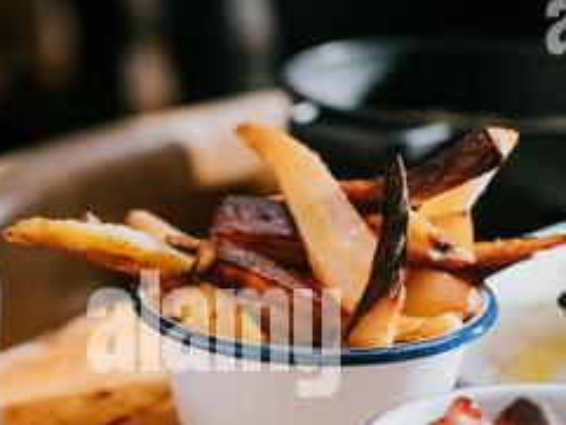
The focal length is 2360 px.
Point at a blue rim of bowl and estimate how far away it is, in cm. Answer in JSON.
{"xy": [320, 355], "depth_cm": 78.2}
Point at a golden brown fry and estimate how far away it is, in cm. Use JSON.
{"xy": [383, 271], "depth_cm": 76.1}
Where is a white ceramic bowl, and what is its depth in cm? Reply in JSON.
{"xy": [297, 397], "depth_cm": 80.3}
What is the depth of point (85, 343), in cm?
97.8
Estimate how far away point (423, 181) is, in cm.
81.4
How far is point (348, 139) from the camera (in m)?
1.02
